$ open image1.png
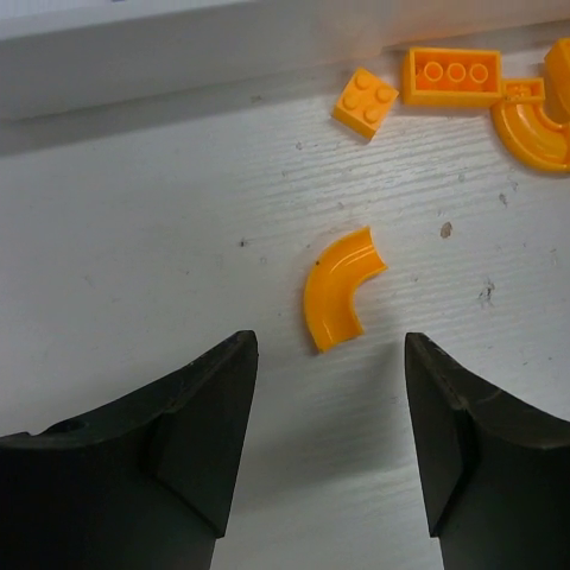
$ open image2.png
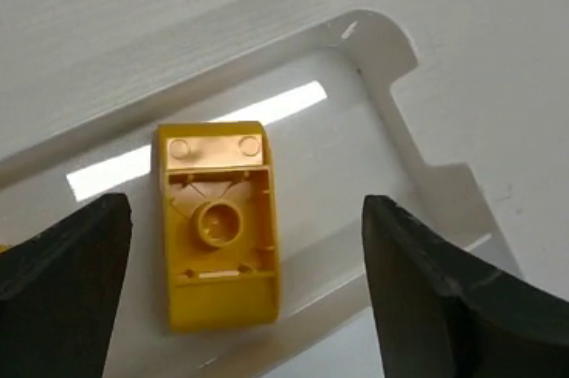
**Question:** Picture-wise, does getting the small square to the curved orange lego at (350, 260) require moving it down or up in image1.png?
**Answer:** down

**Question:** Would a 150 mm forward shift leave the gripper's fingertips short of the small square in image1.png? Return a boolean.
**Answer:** false

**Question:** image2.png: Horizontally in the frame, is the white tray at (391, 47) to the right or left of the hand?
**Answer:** right

